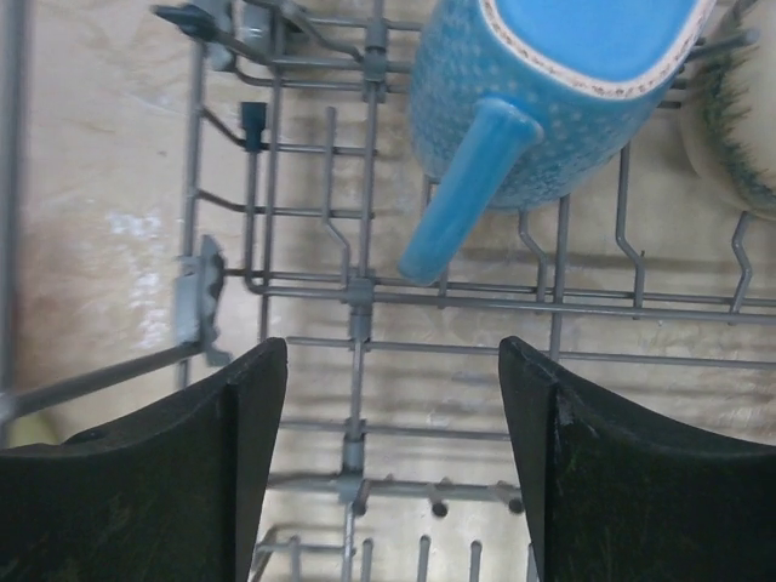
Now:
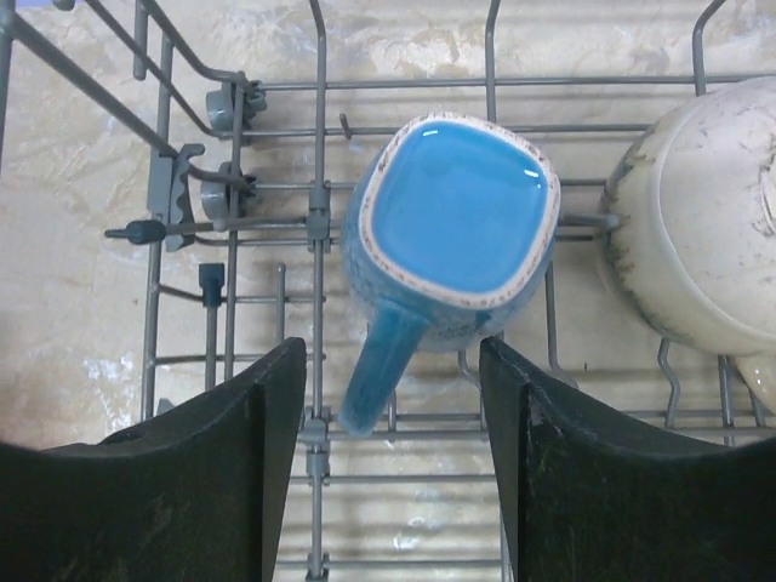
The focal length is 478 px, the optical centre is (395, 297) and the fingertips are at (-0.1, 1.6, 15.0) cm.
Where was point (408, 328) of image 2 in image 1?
[511, 137]
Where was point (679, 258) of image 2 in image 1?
out of view
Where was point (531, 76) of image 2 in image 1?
out of view
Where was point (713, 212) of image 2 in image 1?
out of view
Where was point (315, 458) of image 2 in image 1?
[359, 320]
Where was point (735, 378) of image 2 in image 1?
out of view
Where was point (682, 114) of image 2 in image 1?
out of view
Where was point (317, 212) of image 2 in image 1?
[374, 52]
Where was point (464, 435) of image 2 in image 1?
[512, 314]
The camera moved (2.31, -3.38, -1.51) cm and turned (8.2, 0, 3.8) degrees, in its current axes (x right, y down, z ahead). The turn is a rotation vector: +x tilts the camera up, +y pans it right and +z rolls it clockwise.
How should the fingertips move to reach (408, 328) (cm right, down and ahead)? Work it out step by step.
Match in image 1: (511, 137)
Lens distortion: small
Corrected for the turn = (511, 137) rotated by (-8.2, 0, -3.8) degrees = (498, 203)
Parallax in y = 203 − 328 = -125 px
Pixels from centre = 203 − 297 = -94 px
Depth = (focal length × move down − pixels from centre × move ahead) ÷ parallax = (478 × (-3.38) − (-94) × (-1.51)) ÷ (-125) = (-1615.64 − 141.94) ÷ (-125) = -1757.58 ÷ (-125) = 14.1 cm
Right of the camera = (x − centre x) × depth ÷ focal length = (408 − 395) × 14.1 ÷ 478 = 0.4 cm
Down from the camera = (y − centre y) × depth ÷ focal length = (328 − 297) × 14.1 ÷ 478 = 0.9 cm
From the fingertips = (right, down, depth) − fingertips = (0.4, 0.9, 14.1) − (-0.1, 1.6, 15.0) = (0.5, -0.7, -0.9) cm
Between the fingers? maybe
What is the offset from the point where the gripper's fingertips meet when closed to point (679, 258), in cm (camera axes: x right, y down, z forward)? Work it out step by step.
Match in image 1: out of view, so can't triangulate
Estimated depth ≈ 15.6 cm
Right of the camera = (x − centre x) × depth ÷ focal length = (679 − 395) × 15.6 ÷ 478 = 9.3 cm
Down from the camera = (y − centre y) × depth ÷ focal length = (258 − 297) × 15.6 ÷ 478 = -1.3 cm
From the fingertips = (right, down, depth) − fingertips = (9.3, -1.3, 15.6) − (-0.1, 1.6, 15.0) = (9.4, -2.9, 0.6) cm
Between the fingers? no
